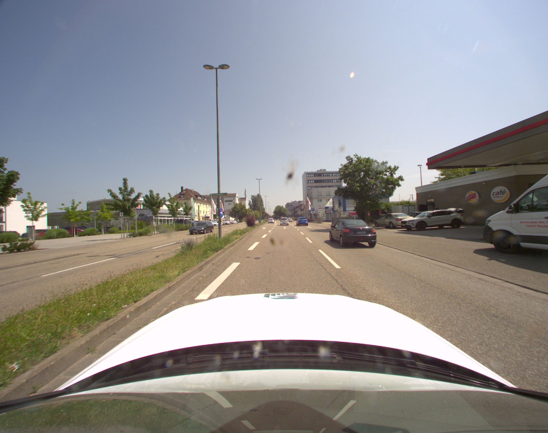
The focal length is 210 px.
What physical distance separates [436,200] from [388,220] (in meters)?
7.26

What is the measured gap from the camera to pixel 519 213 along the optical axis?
6.50m

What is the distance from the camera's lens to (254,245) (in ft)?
39.1

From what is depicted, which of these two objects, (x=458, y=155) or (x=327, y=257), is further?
(x=458, y=155)

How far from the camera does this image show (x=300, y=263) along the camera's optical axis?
7021 millimetres

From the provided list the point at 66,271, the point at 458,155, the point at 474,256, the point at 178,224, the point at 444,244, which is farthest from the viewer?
the point at 178,224

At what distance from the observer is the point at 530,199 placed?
6.17 meters

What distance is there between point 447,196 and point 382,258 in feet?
64.6

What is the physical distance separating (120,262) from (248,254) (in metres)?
5.39

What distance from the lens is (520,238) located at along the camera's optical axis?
6435 millimetres

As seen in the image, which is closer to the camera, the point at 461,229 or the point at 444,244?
the point at 444,244

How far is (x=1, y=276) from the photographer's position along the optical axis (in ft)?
24.2

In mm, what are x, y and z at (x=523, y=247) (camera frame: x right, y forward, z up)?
(7686, 6410, -981)

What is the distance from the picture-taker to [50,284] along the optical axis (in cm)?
583

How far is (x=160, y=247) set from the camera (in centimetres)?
1355

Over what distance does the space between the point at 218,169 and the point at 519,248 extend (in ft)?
42.0

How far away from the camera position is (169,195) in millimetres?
29931

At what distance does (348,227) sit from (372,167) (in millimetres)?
14025

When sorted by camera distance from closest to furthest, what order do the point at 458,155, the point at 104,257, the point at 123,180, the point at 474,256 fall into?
the point at 474,256 → the point at 104,257 → the point at 458,155 → the point at 123,180

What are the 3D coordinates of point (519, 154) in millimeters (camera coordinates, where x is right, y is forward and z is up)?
(15799, 13411, 3939)

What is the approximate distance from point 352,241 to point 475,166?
1534 centimetres

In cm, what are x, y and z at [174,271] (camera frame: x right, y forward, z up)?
(-289, 571, -154)

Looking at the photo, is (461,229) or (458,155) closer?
(458,155)
